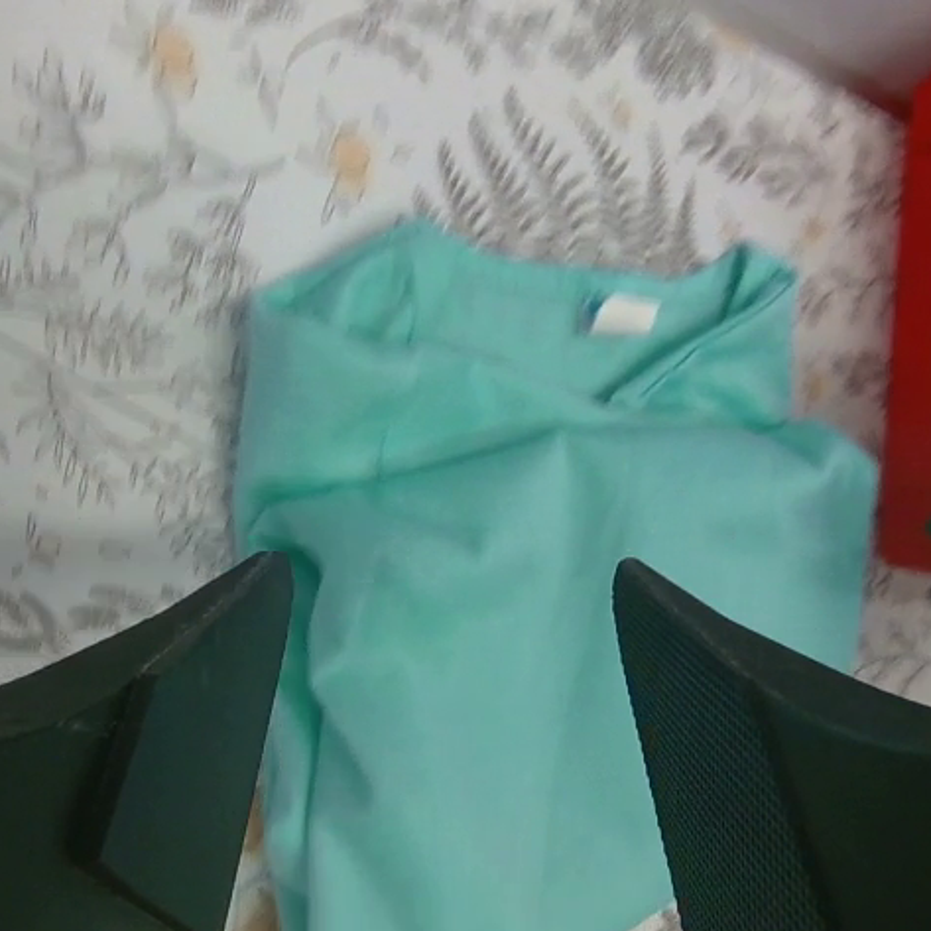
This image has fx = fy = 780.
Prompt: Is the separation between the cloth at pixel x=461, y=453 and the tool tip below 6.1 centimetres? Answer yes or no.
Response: No.

